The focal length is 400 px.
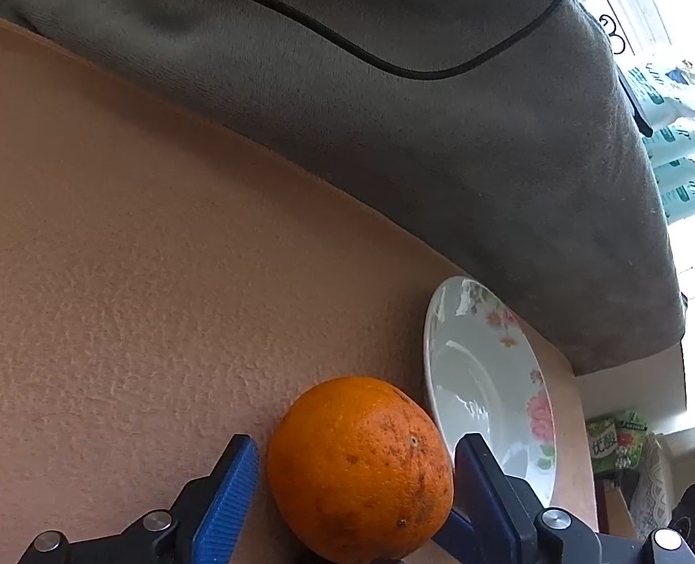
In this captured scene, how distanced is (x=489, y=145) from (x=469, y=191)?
0.122 ft

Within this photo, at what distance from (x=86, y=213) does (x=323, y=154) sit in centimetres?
12.0

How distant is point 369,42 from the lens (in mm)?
157

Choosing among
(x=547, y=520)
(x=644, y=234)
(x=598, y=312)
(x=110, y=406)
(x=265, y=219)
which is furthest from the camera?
(x=598, y=312)

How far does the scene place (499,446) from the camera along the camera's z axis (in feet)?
0.86

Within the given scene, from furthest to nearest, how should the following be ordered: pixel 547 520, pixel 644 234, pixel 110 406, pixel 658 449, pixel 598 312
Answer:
pixel 658 449, pixel 598 312, pixel 644 234, pixel 110 406, pixel 547 520

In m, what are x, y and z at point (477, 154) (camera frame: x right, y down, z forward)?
(0.067, -0.069, 0.196)

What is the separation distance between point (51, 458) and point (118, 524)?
30 millimetres

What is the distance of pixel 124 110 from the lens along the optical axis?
161mm

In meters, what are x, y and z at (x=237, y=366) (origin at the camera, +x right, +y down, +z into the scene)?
(-0.045, 0.033, 0.155)

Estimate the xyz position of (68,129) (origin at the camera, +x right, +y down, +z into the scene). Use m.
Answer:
(-0.122, -0.072, 0.137)

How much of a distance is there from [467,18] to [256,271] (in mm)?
153

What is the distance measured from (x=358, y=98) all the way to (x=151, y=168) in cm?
9.9

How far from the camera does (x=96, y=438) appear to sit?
104mm

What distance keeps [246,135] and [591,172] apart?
19.8 cm

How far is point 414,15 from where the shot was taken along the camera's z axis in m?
0.15

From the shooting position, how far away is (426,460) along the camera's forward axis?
12.4cm

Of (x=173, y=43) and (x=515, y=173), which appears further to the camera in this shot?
(x=515, y=173)

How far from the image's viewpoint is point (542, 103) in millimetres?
177

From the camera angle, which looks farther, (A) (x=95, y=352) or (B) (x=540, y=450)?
(B) (x=540, y=450)

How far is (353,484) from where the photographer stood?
11.0cm

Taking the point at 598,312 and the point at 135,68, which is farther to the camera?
the point at 598,312

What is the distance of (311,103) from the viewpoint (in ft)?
0.57
